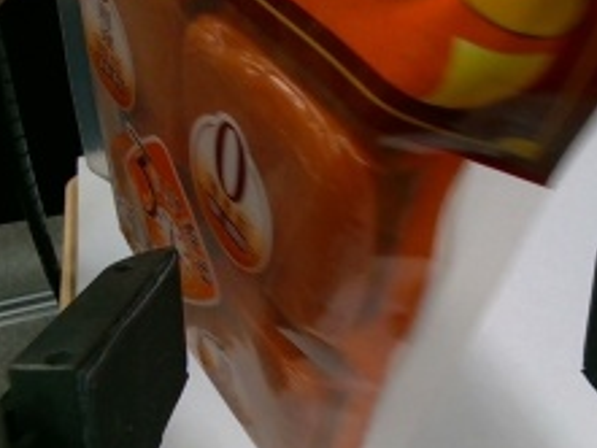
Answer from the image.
Checking the surface at (74,303) against the surface at (487,425), the one with less depth is the surface at (74,303).
The distance from the camera to the surface at (503,303) is 0.337 m.
Of the surface at (544,352) and the surface at (171,341), the one sitting further away is the surface at (544,352).
